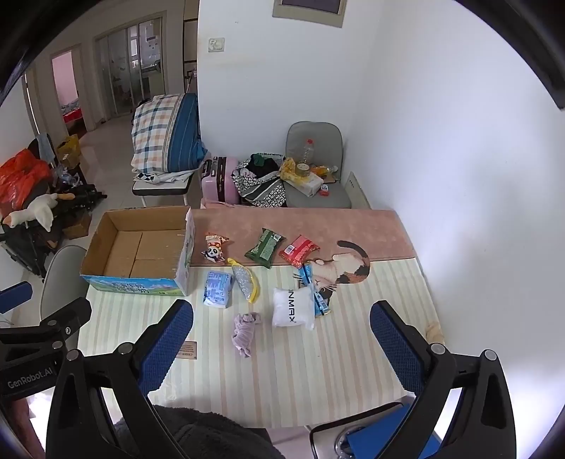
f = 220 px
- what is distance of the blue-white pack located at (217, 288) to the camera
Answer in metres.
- The depth is 0.542 metres.
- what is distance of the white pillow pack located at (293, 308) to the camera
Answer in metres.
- The depth is 0.520 metres.
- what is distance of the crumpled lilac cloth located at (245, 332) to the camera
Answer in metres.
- The depth is 0.478 metres.
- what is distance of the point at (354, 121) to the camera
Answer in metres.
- The depth is 1.176 metres.
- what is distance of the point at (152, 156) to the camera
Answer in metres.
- The depth is 1.135 metres.
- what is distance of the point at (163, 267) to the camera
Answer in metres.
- The depth is 0.590 metres.
